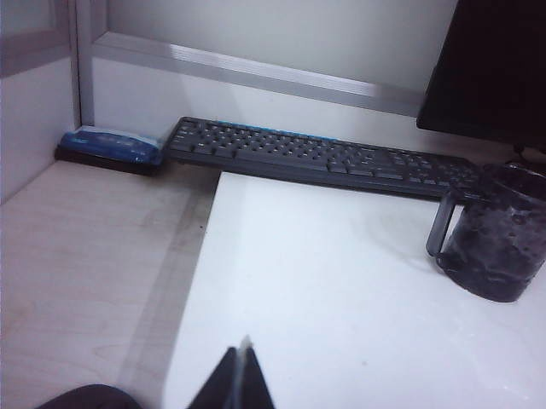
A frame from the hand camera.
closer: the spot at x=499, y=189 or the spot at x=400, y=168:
The spot at x=499, y=189.
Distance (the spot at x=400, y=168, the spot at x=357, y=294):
25.5 centimetres.
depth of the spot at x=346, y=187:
48.3 centimetres.
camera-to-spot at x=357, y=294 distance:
30.6 centimetres.
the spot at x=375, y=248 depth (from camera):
37.2 centimetres.
